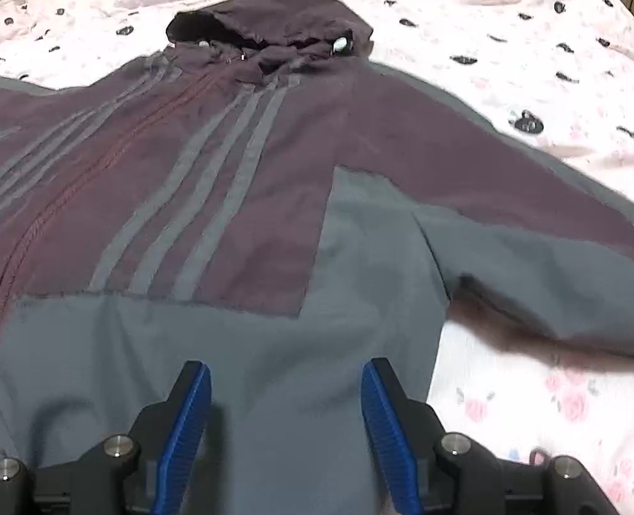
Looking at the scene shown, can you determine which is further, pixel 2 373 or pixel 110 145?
pixel 110 145

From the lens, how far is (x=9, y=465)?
5.6 cm

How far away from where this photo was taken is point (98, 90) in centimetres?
29.3

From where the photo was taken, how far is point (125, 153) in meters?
0.21

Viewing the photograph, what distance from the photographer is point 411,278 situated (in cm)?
14.9

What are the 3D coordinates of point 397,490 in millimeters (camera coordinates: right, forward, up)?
(18, 74, -50)

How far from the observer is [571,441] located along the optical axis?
12.3 cm

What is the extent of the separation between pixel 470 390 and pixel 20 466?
0.15m

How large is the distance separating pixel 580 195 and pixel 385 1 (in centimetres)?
51.8

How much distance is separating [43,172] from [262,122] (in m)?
0.14

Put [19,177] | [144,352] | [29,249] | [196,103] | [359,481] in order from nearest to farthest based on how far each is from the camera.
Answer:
[359,481]
[144,352]
[29,249]
[19,177]
[196,103]

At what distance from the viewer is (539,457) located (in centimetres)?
12.1

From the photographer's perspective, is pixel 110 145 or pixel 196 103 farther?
pixel 196 103

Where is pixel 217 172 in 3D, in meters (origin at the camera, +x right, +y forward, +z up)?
(-0.053, 0.204, 0.045)

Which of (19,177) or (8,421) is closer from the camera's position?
(8,421)

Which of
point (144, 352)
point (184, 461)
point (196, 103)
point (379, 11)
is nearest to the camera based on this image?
point (184, 461)

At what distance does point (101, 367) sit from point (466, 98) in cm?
33.5

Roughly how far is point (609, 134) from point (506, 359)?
29.0 cm

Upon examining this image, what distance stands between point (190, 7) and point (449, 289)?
788 millimetres

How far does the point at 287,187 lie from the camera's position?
7.77 inches

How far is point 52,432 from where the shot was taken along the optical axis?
115mm

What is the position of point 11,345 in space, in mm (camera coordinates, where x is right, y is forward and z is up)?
(-131, 132, -38)

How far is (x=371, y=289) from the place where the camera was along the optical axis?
5.97 inches
